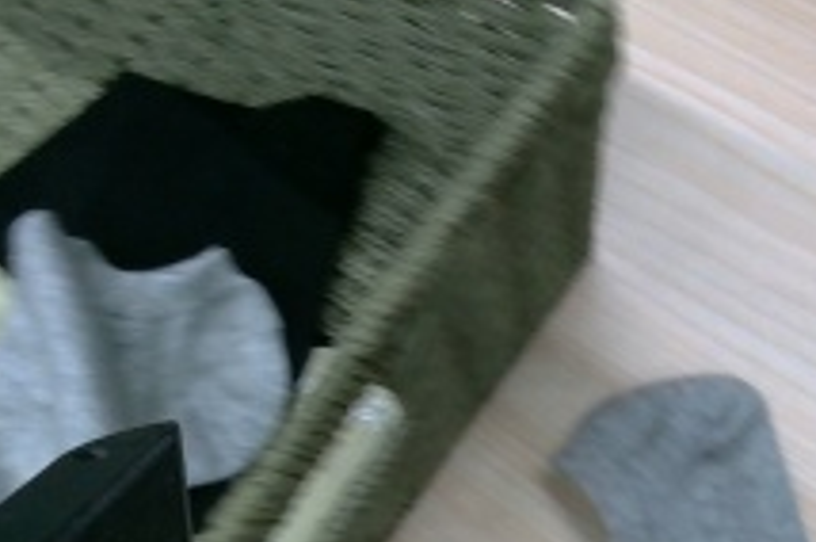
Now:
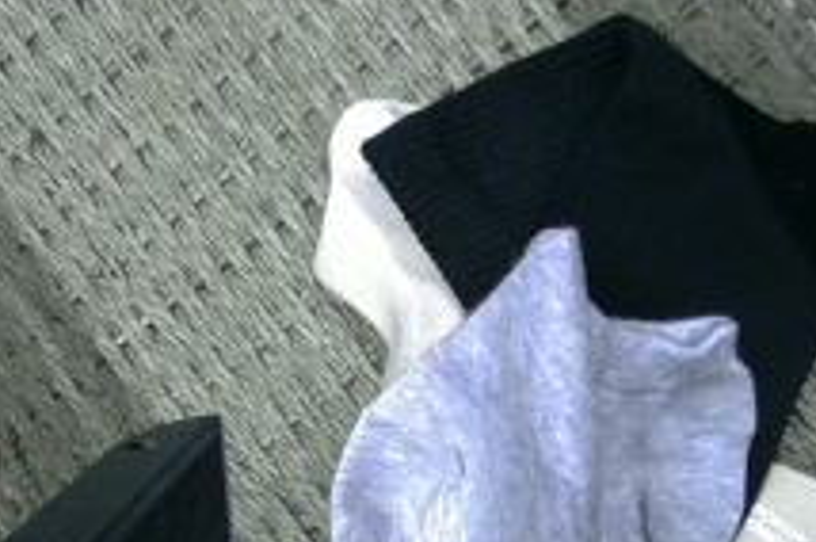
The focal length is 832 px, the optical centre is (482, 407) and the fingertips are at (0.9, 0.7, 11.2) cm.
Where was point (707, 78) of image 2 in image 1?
[207, 99]
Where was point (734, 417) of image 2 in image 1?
[258, 319]
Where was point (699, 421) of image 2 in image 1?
[237, 331]
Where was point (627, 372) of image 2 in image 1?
[144, 304]
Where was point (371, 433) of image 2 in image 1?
out of view
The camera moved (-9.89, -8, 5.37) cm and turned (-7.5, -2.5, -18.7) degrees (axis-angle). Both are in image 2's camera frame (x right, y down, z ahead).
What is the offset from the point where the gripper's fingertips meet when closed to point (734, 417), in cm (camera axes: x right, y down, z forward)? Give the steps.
Match in image 1: (258, 319)
Lens distortion: small
Without the rotation = (258, 319) rotated by (7.5, 2.5, 18.7) degrees = (349, 147)
Parallax in x = 349 - 734 = -385 px
Pixels from centre = 349 - 482 = -133 px
Depth = (focal length * move right - pixels from centre * move ahead) / parallax = (832 * (-9.89) - (-133) * 5.37) / (-385) = (-8228.48 - (-714.21)) / (-385) = -7514.27 / (-385) = 19.5 cm
Right of the camera = (x - centre x) * depth / focal length = (734 - 482) * 19.5 / 832 = 5.9 cm
Down from the camera = (y - centre y) * depth / focal length = (417 - 407) * 19.5 / 832 = 0.2 cm
Offset = (right, down, depth) - fingertips = (5.9, 0.2, 19.5) - (0.9, 0.7, 11.2) = (5.0, -0.5, 8.3) cm
Would the fingertips close on that exact spot? no
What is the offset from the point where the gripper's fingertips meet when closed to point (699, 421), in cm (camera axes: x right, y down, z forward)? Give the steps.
Match in image 1: (237, 331)
Lens distortion: small
Without the rotation = (237, 331) rotated by (7.5, 2.5, 18.7) degrees = (325, 152)
Parallax in x = 325 - 699 = -374 px
Pixels from centre = 325 - 482 = -157 px
Depth = (focal length * move right - pixels from centre * move ahead) / parallax = (832 * (-9.89) - (-157) * 5.37) / (-374) = (-8228.48 - (-843.09)) / (-374) = -7385.39 / (-374) = 19.7 cm
Right of the camera = (x - centre x) * depth / focal length = (699 - 482) * 19.7 / 832 = 5.1 cm
Down from the camera = (y - centre y) * depth / focal length = (421 - 407) * 19.7 / 832 = 0.3 cm
Offset = (right, down, depth) - fingertips = (5.1, 0.3, 19.7) - (0.9, 0.7, 11.2) = (4.2, -0.4, 8.5) cm
Would the fingertips close on that exact spot? no
